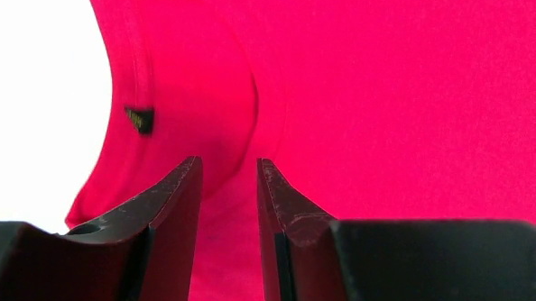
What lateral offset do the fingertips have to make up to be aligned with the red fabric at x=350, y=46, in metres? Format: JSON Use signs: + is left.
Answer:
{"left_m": -0.069}
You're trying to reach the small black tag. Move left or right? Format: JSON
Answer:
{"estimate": "left"}
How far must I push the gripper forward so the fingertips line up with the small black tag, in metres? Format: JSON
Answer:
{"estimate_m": 0.055}
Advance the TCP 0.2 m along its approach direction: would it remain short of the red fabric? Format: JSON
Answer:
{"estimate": false}
